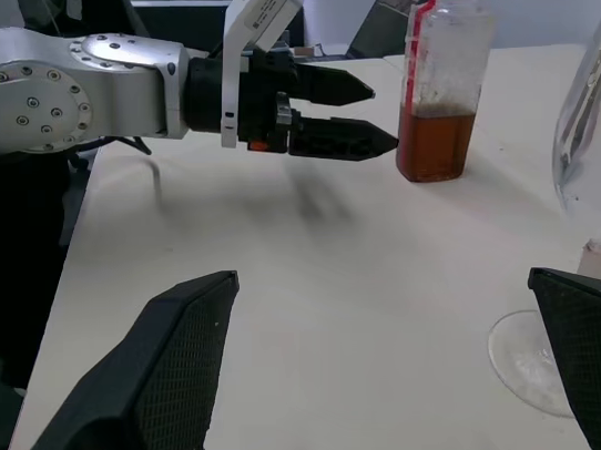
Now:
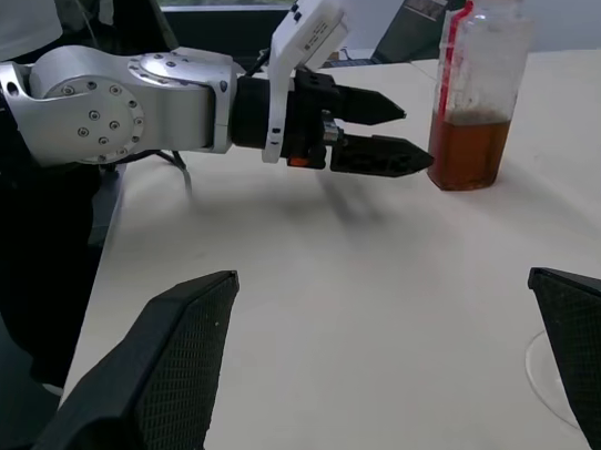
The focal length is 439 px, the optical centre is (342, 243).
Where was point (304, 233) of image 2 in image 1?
[273, 228]
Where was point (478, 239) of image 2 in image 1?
[445, 230]
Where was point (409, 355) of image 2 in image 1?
[377, 345]
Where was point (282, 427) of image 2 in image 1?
[249, 420]
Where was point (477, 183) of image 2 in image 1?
[445, 175]
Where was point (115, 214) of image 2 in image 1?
[81, 213]
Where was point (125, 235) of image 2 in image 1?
[91, 234]
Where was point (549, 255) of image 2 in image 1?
[514, 244]
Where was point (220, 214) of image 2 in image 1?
[188, 211]
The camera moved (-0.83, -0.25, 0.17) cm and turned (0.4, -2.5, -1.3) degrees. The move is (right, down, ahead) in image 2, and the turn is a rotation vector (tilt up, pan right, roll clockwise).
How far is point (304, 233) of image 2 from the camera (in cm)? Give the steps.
Same point in image 1: (273, 228)
Lens distortion: small
With the camera's turn undone = (273, 228) rotated by (-0.4, 2.5, 1.3) degrees = (293, 230)
Disparity in x = 293 - 304 = -11 px
Pixels from centre = 293 - 342 = -49 px
Depth = (focal length × move right - pixels from centre × move ahead) / disparity = (439 × (-0.83) - (-49) × 0.17) / (-11) = (-364.37 - (-8.33)) / (-11) = -356.04 / (-11) = 32.4 cm
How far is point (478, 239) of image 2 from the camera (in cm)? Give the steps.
Same point in image 1: (445, 230)
Lens distortion: small
With the camera's turn undone = (445, 230) rotated by (-0.4, 2.5, 1.3) degrees = (466, 236)
Disparity in x = 466 - 478 = -12 px
Pixels from centre = 466 - 342 = 124 px
Depth = (focal length × move right - pixels from centre × move ahead) / disparity = (439 × (-0.83) - 124 × 0.17) / (-12) = (-364.37 - 21.08) / (-12) = -385.45 / (-12) = 32.1 cm
